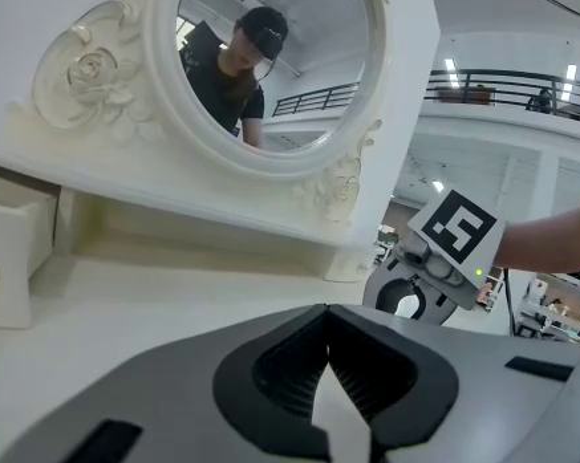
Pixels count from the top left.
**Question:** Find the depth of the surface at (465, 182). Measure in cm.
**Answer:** About 301.8 centimetres.

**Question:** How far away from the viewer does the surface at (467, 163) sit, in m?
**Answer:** The surface at (467, 163) sits about 2.547 metres away.

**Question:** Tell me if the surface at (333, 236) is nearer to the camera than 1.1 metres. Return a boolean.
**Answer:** true

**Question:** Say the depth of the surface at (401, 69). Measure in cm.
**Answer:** The surface at (401, 69) sits about 44.5 centimetres away.

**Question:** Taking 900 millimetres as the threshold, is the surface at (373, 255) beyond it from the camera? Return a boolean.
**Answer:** false

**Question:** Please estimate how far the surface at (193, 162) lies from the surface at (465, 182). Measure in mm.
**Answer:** Roughly 4625 millimetres in a straight line.

